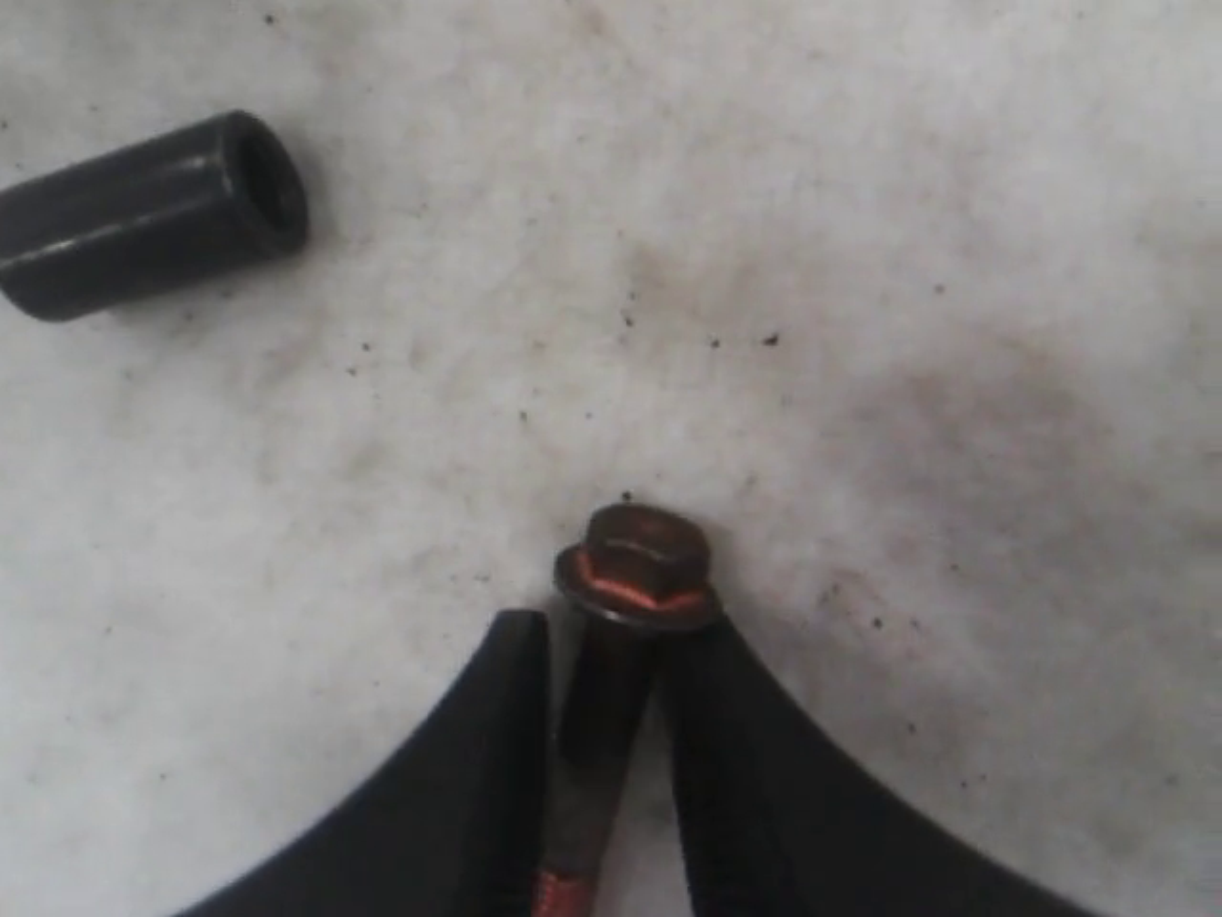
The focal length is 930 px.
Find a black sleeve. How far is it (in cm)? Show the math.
Pixel: (155, 214)
Edge pixels: (125, 147), (167, 290)
Span in the image = sqrt((167 - 125)^2 + (290 - 147)^2) = 149 px
True span: about 1.7 cm
Distance from the camera = focal length * true span / span in the image = 930 * 1.7 / 149 = 10.6 cm
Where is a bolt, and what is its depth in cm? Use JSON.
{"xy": [634, 562], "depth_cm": 10.7}
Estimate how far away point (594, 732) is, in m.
0.114
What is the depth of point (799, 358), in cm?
11.4
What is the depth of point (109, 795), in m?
0.139
